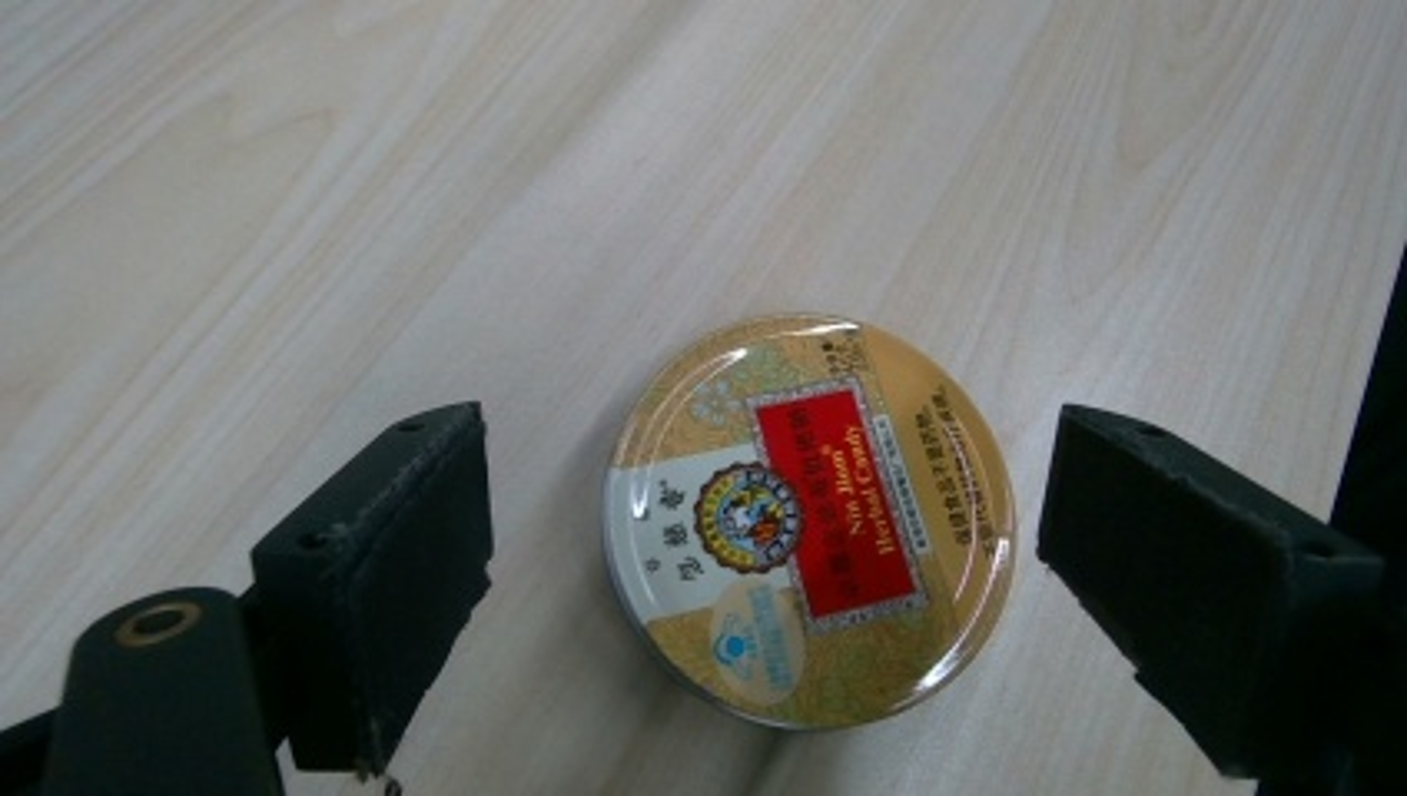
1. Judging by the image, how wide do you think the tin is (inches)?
About 2.7 in, judging by the image.
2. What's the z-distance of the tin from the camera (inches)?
Its depth is about 4.8 in.
